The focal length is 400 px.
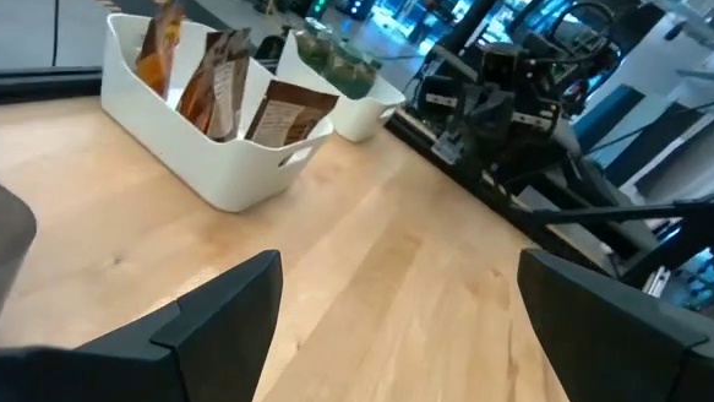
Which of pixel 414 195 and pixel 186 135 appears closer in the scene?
pixel 186 135

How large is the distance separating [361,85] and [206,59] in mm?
368

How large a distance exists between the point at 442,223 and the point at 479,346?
0.696ft

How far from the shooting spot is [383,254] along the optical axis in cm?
44.4

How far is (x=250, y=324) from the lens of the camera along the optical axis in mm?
87

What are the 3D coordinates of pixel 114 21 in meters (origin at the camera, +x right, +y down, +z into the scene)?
(-0.212, -0.157, 0.346)

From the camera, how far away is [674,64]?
4231mm

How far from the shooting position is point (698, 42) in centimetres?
408.9

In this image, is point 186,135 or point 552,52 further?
point 552,52

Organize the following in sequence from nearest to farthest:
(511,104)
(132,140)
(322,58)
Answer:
(132,140), (511,104), (322,58)

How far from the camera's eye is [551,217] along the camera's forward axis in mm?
745

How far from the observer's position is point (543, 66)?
553 millimetres

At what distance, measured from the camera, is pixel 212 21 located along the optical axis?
317.9 cm

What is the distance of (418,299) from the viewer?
0.414 m

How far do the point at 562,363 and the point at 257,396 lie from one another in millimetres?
212

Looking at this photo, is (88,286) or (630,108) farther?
(630,108)

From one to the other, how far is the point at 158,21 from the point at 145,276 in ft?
0.691

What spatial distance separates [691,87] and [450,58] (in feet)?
15.318

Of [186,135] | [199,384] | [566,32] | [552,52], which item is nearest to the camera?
[199,384]

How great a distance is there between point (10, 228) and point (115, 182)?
0.157 metres

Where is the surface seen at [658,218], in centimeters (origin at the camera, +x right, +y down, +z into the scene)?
(52.1, 3.1, 67.7)

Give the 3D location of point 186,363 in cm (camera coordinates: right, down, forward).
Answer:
(-2.7, 2.6, 6.2)

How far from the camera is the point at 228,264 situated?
1.030 ft
